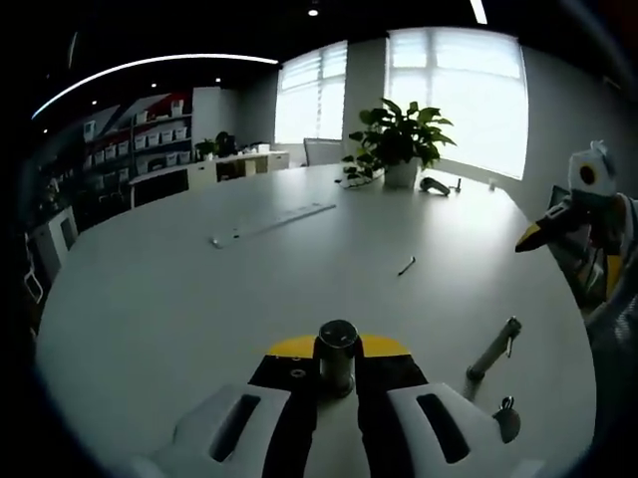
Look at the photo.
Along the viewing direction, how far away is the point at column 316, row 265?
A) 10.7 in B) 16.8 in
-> A) 10.7 in
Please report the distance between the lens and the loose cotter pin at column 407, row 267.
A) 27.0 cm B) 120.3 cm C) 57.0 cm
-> A) 27.0 cm
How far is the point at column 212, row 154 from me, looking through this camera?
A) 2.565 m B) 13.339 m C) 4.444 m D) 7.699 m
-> A) 2.565 m
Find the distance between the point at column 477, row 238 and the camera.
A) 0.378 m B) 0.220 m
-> A) 0.378 m
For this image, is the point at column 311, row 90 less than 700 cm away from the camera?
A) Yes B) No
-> A) Yes
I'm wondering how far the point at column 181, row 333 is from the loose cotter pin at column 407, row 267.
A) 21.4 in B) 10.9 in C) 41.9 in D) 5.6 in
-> B) 10.9 in
